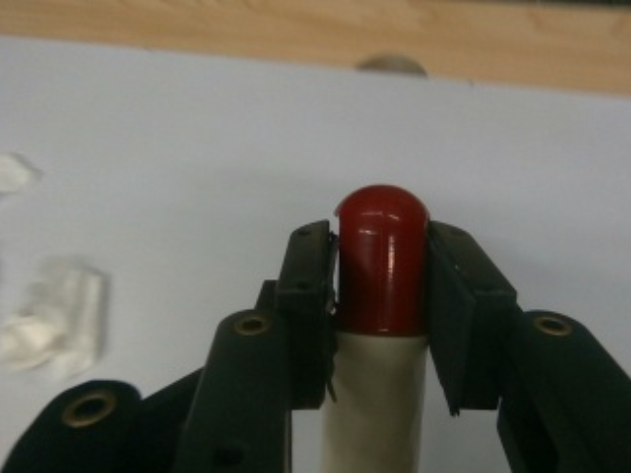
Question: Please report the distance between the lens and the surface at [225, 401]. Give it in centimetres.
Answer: around 5.6 cm

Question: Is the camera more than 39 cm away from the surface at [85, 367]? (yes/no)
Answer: no

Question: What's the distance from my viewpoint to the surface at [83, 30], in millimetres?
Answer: around 329 mm

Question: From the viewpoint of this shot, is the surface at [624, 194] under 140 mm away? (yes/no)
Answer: no

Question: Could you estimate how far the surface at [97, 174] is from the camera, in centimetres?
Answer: around 23.6 cm

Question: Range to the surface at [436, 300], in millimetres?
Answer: around 88 mm

